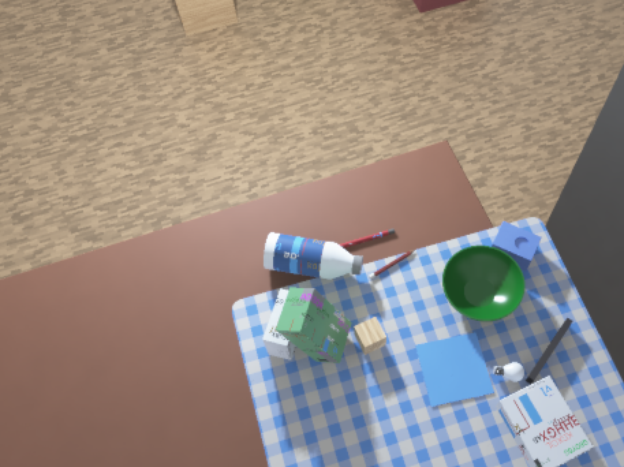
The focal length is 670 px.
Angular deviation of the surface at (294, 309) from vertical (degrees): 62°
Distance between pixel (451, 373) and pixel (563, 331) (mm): 179 mm
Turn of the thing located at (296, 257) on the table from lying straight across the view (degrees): 13°
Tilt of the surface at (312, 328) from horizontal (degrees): 62°
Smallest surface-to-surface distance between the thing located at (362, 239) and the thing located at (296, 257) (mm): 10 mm
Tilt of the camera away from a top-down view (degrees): 29°
